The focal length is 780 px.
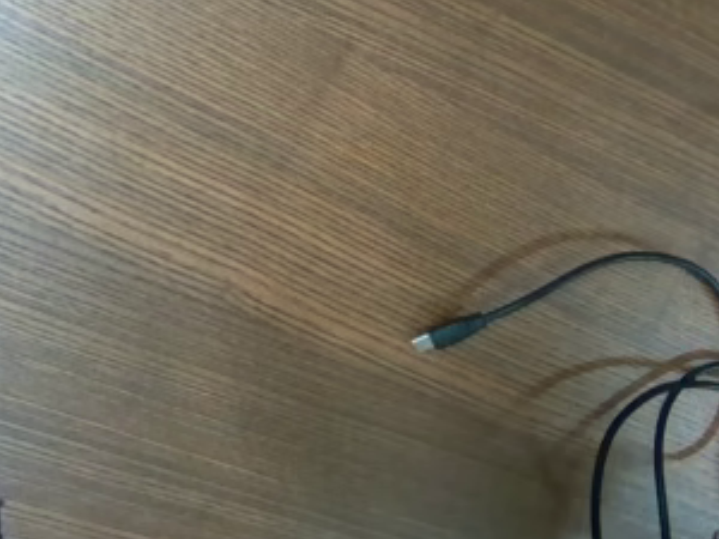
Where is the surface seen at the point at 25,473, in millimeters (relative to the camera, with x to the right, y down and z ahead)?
(-117, 71, 280)

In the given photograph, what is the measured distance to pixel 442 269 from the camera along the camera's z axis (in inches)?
11.53

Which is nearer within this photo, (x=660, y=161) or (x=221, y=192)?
(x=221, y=192)

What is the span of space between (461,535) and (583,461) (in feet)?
0.191

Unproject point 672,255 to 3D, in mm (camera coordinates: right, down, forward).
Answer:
(126, -6, 310)

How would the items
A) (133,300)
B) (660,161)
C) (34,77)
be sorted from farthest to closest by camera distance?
(660,161)
(133,300)
(34,77)

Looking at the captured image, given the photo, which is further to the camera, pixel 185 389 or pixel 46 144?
pixel 185 389

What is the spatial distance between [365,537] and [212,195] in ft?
0.479

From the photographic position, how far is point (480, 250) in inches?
11.58

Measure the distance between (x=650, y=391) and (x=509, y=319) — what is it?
0.072 m

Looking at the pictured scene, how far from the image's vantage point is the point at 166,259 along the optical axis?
0.897ft

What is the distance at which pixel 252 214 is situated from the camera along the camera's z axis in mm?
276

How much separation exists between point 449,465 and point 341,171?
0.124 meters

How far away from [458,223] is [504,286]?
3.1cm

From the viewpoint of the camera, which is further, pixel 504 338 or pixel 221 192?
pixel 504 338

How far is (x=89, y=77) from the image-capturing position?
25.6 cm

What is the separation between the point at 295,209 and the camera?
0.278m

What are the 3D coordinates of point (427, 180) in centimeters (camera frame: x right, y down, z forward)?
(2.5, -3.3, 28.5)

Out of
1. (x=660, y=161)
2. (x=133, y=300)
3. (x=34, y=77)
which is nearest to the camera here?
(x=34, y=77)

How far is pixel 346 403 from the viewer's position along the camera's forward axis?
0.973 ft

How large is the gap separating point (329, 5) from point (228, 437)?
15.9 centimetres

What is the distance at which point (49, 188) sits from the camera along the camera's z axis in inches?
10.28

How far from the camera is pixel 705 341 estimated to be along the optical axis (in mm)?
321
